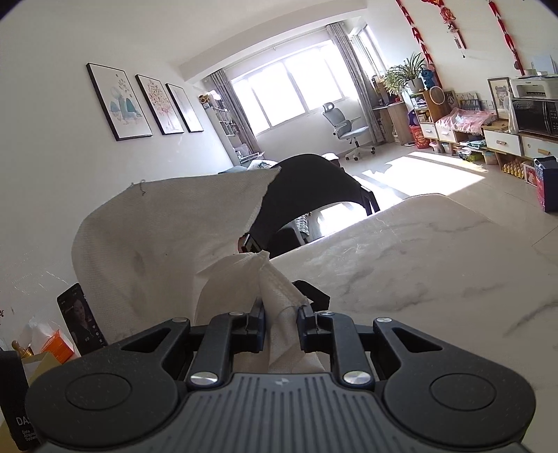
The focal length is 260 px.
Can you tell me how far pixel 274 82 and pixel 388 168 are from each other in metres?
2.828

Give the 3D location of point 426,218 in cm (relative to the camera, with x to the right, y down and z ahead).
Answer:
(23.0, -3.6, 36.7)

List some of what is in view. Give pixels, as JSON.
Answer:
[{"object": "bag", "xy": [167, 244]}]

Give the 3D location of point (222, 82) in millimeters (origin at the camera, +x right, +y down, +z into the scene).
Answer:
(-1082, -2926, 4098)

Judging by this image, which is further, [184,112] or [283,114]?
[283,114]

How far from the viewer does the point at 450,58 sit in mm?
1800

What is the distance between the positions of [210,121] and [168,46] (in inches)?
56.97

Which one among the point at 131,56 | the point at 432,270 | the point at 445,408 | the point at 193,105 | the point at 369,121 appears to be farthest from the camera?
the point at 369,121

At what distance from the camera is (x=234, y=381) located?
57mm

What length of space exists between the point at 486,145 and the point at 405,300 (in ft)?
8.165

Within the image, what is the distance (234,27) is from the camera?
265.6 cm

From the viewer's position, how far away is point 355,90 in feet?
13.689

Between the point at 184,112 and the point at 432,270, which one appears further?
the point at 184,112

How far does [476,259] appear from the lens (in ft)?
0.794

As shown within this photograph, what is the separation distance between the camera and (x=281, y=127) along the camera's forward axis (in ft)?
15.179

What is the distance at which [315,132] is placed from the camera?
4624 millimetres

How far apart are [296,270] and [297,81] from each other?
490.1 cm

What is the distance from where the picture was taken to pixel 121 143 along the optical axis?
1.405m
